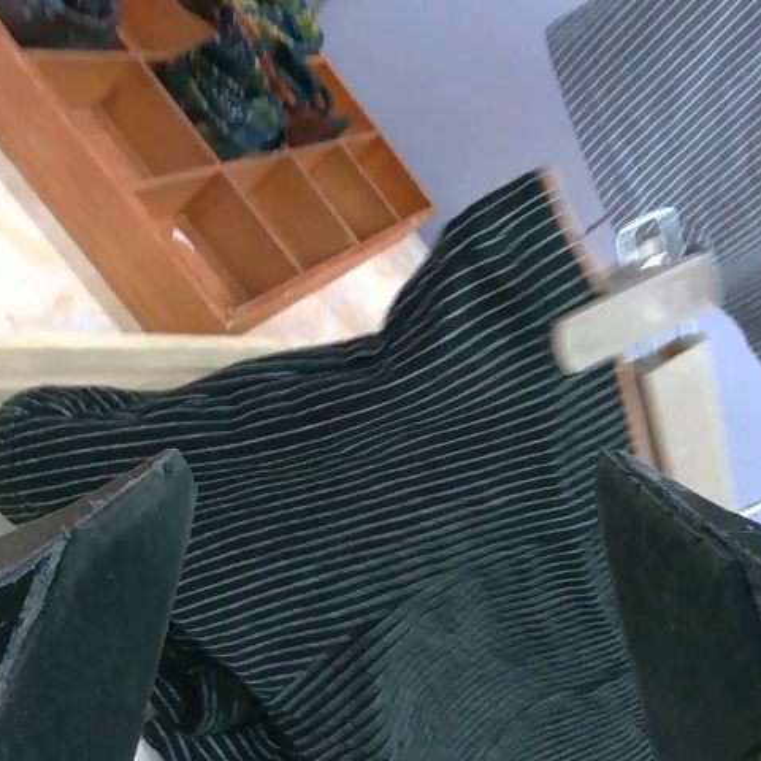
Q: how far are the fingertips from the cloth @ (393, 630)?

The Euclidean distance from the gripper fingertips to the cloth @ (393, 630) is 12.8 centimetres.

